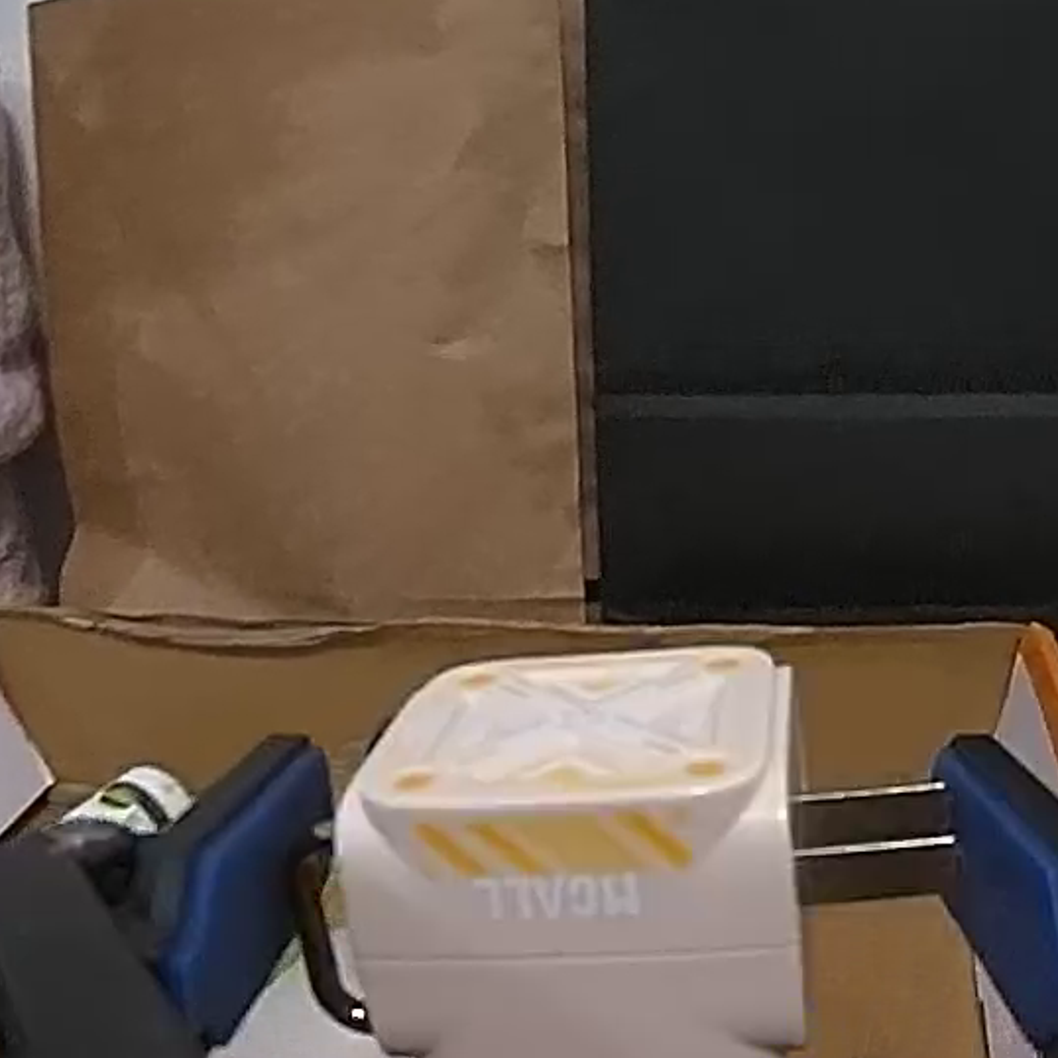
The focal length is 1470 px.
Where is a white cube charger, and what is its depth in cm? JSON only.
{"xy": [557, 840], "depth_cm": 11.6}
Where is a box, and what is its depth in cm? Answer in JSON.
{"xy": [907, 1017], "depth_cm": 32.7}
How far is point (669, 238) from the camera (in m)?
0.41
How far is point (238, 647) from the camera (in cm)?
41.5
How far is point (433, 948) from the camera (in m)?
0.12
